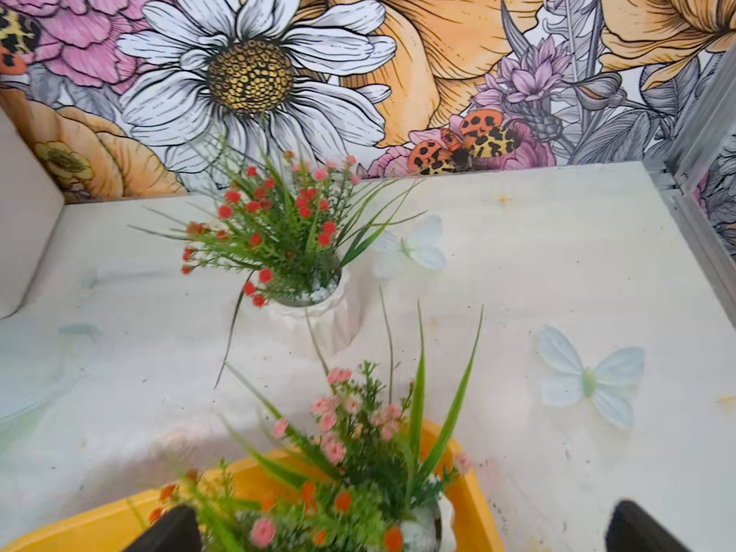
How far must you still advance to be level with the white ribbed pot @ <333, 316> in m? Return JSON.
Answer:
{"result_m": 0.266}
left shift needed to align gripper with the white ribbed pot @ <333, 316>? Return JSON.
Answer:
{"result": true}
